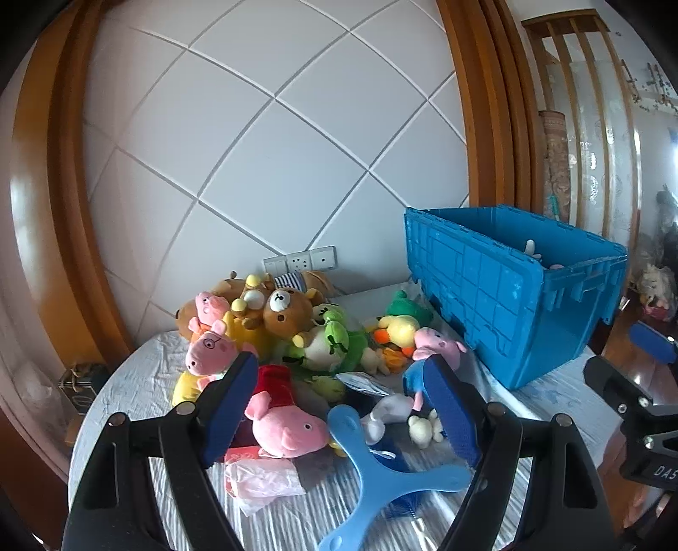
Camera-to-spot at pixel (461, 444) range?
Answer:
72 mm
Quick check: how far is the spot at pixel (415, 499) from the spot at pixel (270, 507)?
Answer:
225 mm
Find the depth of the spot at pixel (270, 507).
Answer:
291 mm
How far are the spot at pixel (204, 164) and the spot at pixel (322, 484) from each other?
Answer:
901 mm
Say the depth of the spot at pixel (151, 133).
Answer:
585 mm
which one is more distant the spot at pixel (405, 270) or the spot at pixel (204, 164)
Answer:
the spot at pixel (405, 270)
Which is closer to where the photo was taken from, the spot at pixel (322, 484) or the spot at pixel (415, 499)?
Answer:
the spot at pixel (415, 499)
